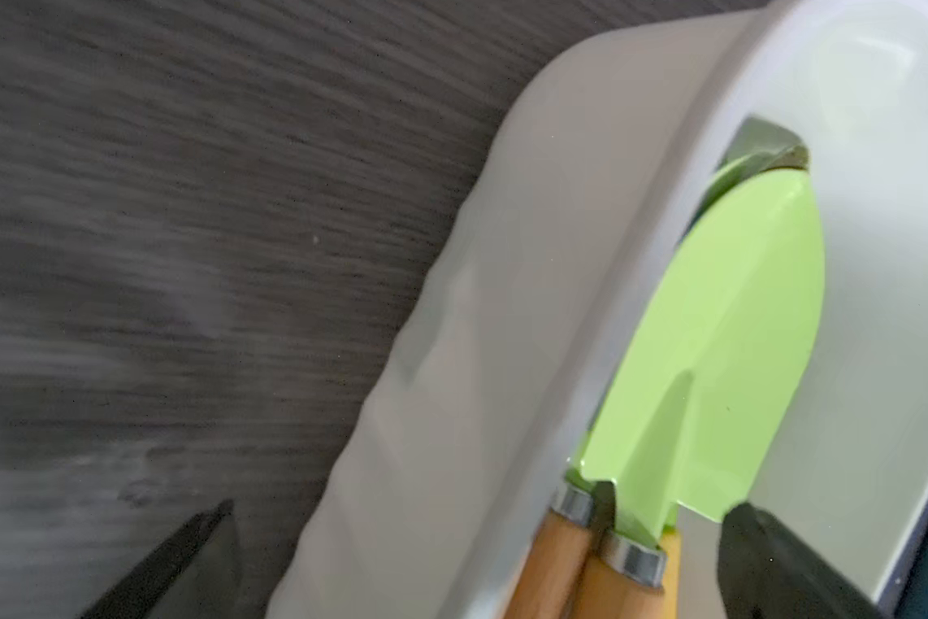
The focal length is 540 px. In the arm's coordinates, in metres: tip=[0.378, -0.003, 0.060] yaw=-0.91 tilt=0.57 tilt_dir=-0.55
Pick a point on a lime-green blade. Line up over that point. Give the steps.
Lime-green blade: pixel (717, 355)
Going straight down, the gripper lands at: (381, 424)
Error right in the picture ≈ 0.097 m
Error up in the picture ≈ -0.001 m
Picture right, in the arm's axes = (cos(yaw), sin(yaw)) = (cos(-0.91), sin(-0.91)) = (0.614, -0.790)
Picture up, in the arm's axes = (-sin(yaw), cos(yaw)) = (0.790, 0.614)
Move = error right × picture right + error up × picture up = 0.097 × (0.614, -0.790) + (-0.001) × (0.790, 0.614) = (0.059, -0.077) m
Goal = tip + move = (0.378, -0.003) + (0.059, -0.077) = (0.437, -0.080) m
Length of the move = √(0.059² + (-0.077)²) = 0.097 m
Lined up before moving (within 0.02 m)? 0.097 ≥ 0.02, so no
